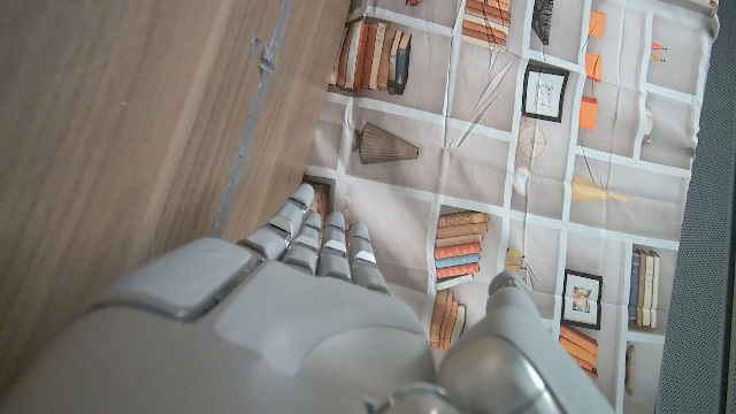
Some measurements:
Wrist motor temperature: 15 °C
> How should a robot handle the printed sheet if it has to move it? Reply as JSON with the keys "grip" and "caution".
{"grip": "hold it gently by an edge", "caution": "avoid pulling hard, as it could tear or crease further"}
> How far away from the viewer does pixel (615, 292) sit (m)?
approx. 0.569 meters
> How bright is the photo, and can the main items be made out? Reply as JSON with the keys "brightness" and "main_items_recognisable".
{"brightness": "moderate", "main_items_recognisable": true}
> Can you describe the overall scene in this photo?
A pale grey and white robotic hand reaches in from the bottom of the view toward a wrinkled sheet printed with a picture of shelves. A brown wood-grain surface with a grey strip along it fills the left side. A dark grey textured surface is visible along the right edge.
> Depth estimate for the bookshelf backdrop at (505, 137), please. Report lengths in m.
approx. 0.545 meters
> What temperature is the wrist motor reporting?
The wrist motor is reporting 15 °C.
